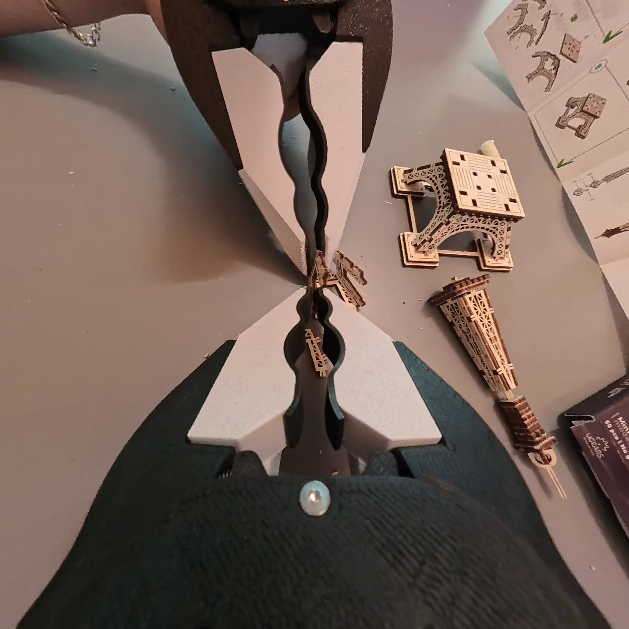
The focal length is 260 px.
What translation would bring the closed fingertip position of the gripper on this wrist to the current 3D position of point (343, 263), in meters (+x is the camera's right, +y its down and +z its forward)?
(0.018, -0.016, 0.005)

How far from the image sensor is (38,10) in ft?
0.498

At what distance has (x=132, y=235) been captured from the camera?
0.157 metres

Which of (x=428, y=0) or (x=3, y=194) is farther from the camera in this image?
(x=428, y=0)

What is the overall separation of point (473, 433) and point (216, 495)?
0.060 metres

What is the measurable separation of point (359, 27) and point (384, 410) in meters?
0.152

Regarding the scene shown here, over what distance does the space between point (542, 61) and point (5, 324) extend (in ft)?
1.454

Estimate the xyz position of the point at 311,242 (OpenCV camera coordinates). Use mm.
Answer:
(-2, -48, 176)

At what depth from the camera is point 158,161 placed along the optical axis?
176mm

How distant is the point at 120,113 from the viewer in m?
0.183

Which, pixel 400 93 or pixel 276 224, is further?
pixel 400 93

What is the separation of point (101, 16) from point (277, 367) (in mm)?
234

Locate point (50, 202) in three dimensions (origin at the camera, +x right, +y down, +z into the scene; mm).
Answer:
(-155, -66, 155)

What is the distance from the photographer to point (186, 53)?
0.334 feet

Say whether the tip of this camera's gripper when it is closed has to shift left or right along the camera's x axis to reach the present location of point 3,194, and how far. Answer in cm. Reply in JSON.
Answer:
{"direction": "left", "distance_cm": 17.9}

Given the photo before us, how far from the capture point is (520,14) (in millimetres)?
236

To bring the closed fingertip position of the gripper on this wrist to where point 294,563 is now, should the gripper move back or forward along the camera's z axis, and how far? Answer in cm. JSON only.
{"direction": "back", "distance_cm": 11.1}

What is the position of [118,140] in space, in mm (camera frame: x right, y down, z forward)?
(-131, -116, 176)

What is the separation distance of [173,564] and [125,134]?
0.774ft

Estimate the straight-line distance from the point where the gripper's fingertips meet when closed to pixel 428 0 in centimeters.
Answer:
39.2

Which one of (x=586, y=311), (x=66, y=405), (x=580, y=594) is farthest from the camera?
(x=586, y=311)

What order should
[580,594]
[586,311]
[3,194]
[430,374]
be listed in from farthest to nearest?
[586,311], [3,194], [430,374], [580,594]

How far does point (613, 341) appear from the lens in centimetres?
18.8

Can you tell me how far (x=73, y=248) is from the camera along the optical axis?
149 mm

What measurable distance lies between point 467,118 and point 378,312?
0.218 m

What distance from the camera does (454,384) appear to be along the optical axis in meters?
0.159

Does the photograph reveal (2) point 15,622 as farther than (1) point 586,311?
No
